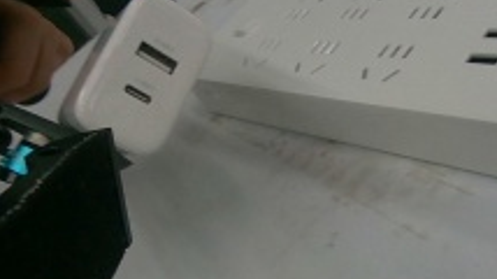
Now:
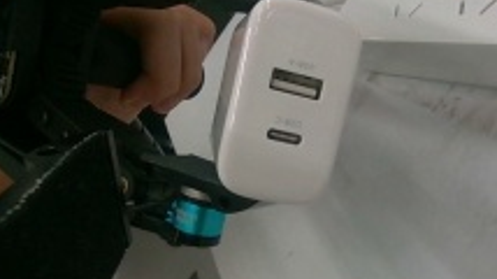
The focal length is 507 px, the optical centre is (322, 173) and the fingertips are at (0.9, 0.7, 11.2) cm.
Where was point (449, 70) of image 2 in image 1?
[281, 117]
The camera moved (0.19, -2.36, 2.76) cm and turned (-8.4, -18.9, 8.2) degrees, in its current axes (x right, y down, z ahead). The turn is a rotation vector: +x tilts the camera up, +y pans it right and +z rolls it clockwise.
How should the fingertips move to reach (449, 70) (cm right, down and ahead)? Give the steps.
Match in image 1: (281, 117)
Lens distortion: small
Without the rotation = (281, 117) rotated by (8.4, 18.9, -8.2) degrees = (438, 31)
Shift in y = 31 - 70 = -39 px
Pixels from centre = 31 - 173 = -142 px
Depth = (focal length · move down - pixels from centre · move ahead) / shift = (507 · (-2.36) - (-142) · 2.76) / (-39) = (-1196.52 - (-391.92)) / (-39) = -804.6 / (-39) = 20.6 cm
Right of the camera = (x - centre x) · depth / focal length = (449 - 322) · 20.6 / 507 = 5.2 cm
Down from the camera = (y - centre y) · depth / focal length = (70 - 173) · 20.6 / 507 = -4.2 cm
From the fingertips = (right, down, depth) - fingertips = (5.2, -4.2, 20.6) - (0.9, 0.7, 11.2) = (4.3, -4.9, 9.4) cm
Would closing now pinch that exact spot? no
